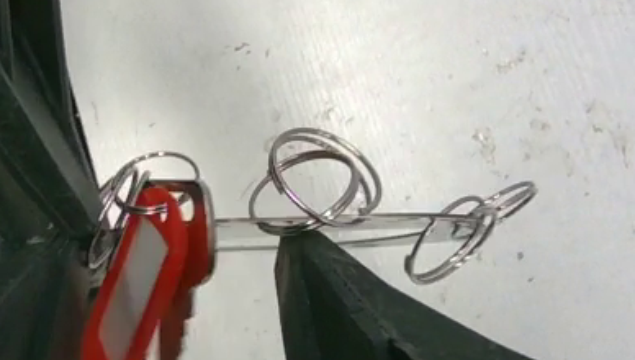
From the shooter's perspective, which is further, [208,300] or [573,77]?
[573,77]

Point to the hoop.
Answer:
(310, 185)

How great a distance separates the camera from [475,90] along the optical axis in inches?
17.26

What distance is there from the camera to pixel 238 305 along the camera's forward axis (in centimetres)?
41.7

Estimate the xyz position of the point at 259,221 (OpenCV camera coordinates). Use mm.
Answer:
(-35, 24, 420)

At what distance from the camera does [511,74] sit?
0.441 meters

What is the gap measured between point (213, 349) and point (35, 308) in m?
0.320

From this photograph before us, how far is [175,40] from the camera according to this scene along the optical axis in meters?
0.430

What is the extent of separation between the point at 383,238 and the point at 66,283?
1.020ft

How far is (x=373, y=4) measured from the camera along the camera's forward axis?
440mm

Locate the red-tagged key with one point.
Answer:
(130,305)

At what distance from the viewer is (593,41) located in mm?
446

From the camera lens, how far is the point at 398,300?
0.354 ft

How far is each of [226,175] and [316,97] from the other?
7.2cm

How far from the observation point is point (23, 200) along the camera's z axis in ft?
0.426

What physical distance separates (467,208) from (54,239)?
0.332 meters

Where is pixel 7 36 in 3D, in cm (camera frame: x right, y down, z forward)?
(-5.9, -2.7, 12.8)
